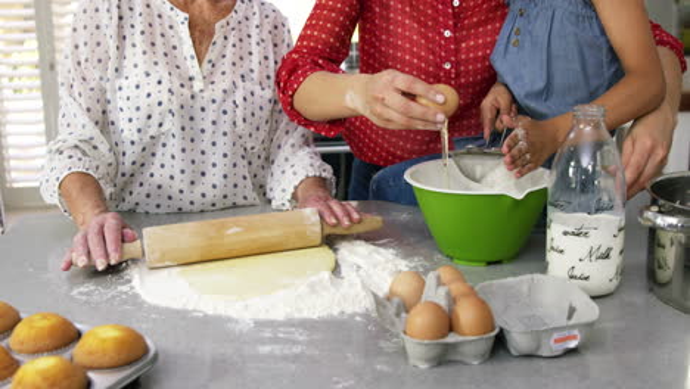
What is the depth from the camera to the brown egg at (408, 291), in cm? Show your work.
Opposite edges: (406, 270), (406, 311)
True size across the line of sight ≈ 5.3 cm
Size in the image = 311 - 270 = 41 px
Focal length ≈ 710 px
Distance from the camera = focal length × true size / size in the image = 710 × 5.3 / 41 = 91.8 cm
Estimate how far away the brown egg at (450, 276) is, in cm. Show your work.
Opposite edges: (438, 275), (463, 275)
True size across the line of sight ≈ 3.3 cm
Size in the image = 463 - 438 = 25 px
Distance from the camera = focal length × true size / size in the image = 710 × 3.3 / 25 = 93.7 cm
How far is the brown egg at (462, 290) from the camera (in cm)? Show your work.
Opposite edges: (449, 294), (472, 286)
True size across the line of sight ≈ 3.0 cm
Size in the image = √((472 - 449)² + (294 - 286)²) = 24 px
Distance from the camera = focal length × true size / size in the image = 710 × 3.0 / 24 = 88.8 cm
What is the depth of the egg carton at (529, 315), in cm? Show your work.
Opposite edges: (491, 310), (599, 310)
True size across the line of sight ≈ 14.2 cm
Size in the image = 599 - 491 = 108 px
Distance from the camera = focal length × true size / size in the image = 710 × 14.2 / 108 = 93.4 cm
